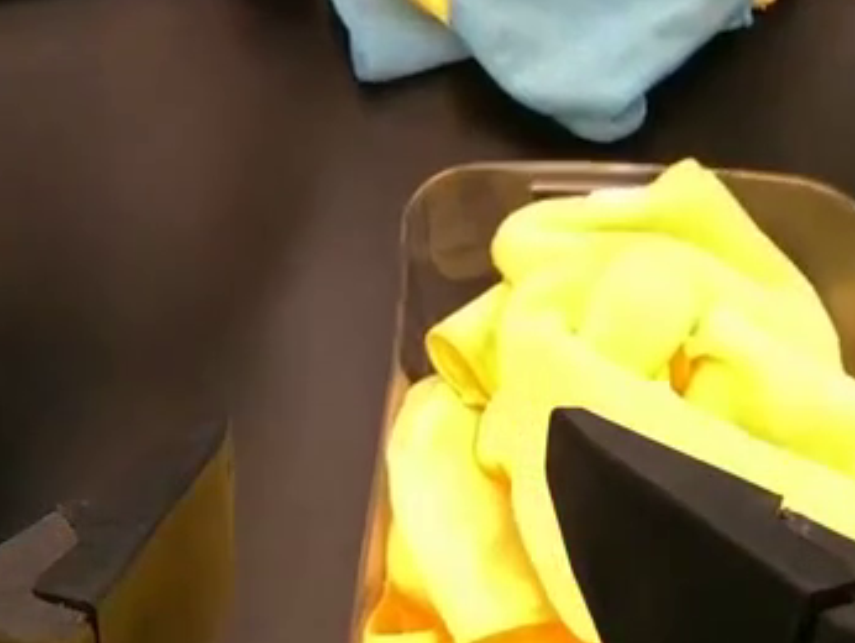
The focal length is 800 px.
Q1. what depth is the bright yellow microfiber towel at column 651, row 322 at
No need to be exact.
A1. Maybe 255 millimeters.

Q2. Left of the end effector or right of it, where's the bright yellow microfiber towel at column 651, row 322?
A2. Right, as far as I can tell.

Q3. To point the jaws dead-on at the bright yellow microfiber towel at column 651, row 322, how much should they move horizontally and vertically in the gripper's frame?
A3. Move 95 millimeters right and 32 millimeters down.

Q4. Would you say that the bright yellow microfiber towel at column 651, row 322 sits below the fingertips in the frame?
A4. No.

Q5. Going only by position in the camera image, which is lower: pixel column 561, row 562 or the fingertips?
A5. Pixel column 561, row 562 is lower in the camera image.

